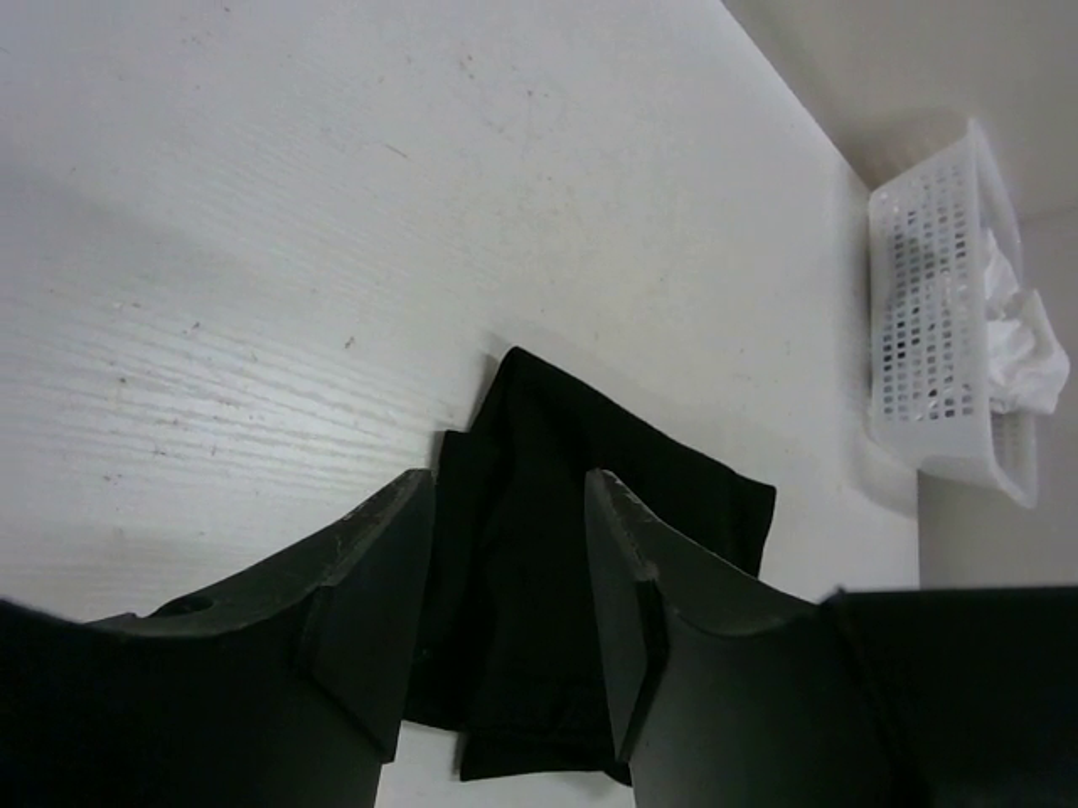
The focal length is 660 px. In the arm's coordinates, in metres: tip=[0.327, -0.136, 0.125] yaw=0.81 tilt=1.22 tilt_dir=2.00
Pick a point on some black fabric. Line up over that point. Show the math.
Black fabric: at (507, 672)
Going straight down, the gripper lands at: (284, 502)
Error right in the picture ≈ 0.104 m
Error up in the picture ≈ -0.071 m
Picture right, in the arm's axes = (cos(yaw), sin(yaw)) = (cos(0.81), sin(0.81)) = (0.689, 0.724)
Picture up, in the arm's axes = (-sin(yaw), cos(yaw)) = (-0.724, 0.689)
Move = error right * picture right + error up * picture up = 0.104 * (0.689, 0.724) + (-0.071) * (-0.724, 0.689) = (0.123, 0.026) m
New position = tip + move = (0.327, -0.136) + (0.123, 0.026) = (0.450, -0.110) m
Distance to move = sqrt(0.123^2 + 0.026^2) = 0.126 m
Lined up already (within 0.02 m)? 0.126 >= 0.02, so no
